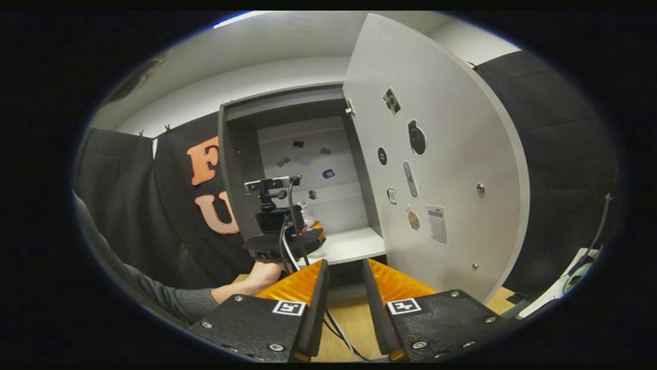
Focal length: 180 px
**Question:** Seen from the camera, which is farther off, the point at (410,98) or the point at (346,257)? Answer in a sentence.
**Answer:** I'd go with the point at (346,257).

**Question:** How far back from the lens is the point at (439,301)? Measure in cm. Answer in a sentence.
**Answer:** I'd estimate 5.2 cm.

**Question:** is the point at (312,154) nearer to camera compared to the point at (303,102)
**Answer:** No

